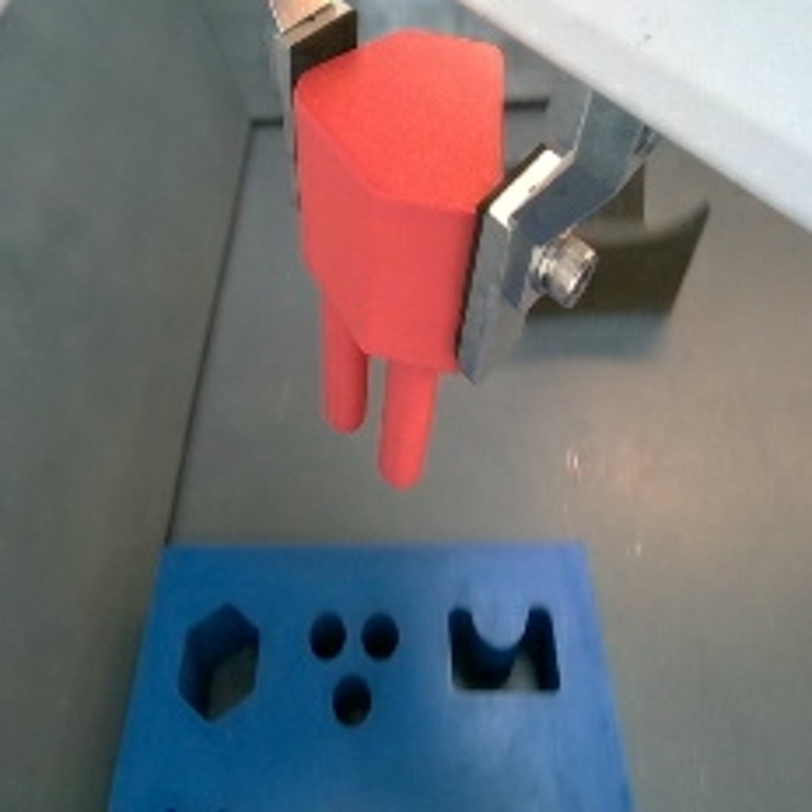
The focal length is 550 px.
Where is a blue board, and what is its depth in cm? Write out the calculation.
Pixel: (379, 740)
Endpoints: (138, 677), (607, 677)
Size in pixels = 607 - 138 = 469 px
Real size: about 22.7 cm
Depth = focal length * real size / size in pixels = 550 * 22.7 / 469 = 26.6 cm
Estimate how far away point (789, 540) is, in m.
0.331
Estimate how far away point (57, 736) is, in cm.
27.6
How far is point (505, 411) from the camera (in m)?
0.392
